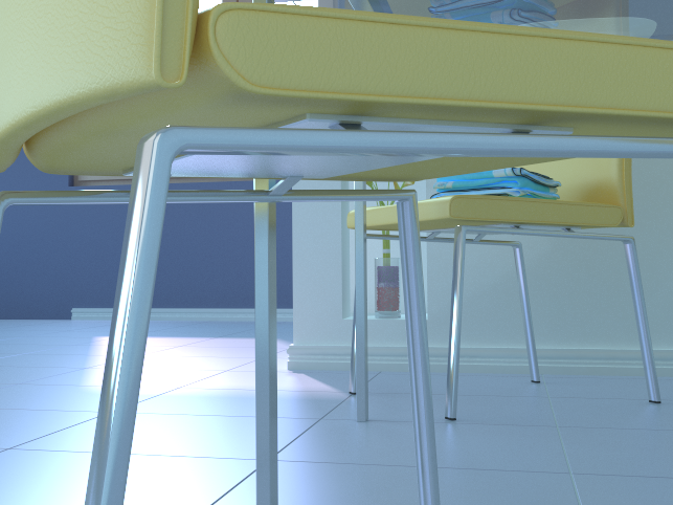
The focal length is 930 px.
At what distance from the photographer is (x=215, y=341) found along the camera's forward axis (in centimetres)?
336

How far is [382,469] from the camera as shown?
1191mm

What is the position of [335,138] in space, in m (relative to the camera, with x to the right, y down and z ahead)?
(0.00, -0.05, 0.41)

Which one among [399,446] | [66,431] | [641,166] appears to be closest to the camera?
[399,446]

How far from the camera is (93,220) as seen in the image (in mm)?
4860

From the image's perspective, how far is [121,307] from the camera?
37 centimetres

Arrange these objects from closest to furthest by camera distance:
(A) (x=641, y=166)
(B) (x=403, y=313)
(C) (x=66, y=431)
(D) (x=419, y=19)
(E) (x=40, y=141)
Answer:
1. (D) (x=419, y=19)
2. (E) (x=40, y=141)
3. (C) (x=66, y=431)
4. (A) (x=641, y=166)
5. (B) (x=403, y=313)

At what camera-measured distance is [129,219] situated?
382 millimetres

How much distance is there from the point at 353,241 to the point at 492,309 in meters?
0.57

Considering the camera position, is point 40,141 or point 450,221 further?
point 450,221

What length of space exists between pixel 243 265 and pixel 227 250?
0.11 meters

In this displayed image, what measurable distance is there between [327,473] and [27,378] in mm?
1251

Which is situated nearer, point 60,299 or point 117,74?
point 117,74

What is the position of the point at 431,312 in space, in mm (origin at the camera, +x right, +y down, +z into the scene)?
(236, 150, 2335)

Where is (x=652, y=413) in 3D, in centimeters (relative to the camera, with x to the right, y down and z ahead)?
(55, 28, 166)

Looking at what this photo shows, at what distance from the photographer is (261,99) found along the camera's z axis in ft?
1.34

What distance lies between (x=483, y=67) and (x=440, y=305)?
1901 mm

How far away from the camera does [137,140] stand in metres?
0.53

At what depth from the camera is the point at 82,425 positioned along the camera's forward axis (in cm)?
152

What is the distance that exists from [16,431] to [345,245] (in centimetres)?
116

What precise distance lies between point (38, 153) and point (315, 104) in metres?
0.29

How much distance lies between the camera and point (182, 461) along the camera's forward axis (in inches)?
48.6

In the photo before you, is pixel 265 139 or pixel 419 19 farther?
pixel 419 19
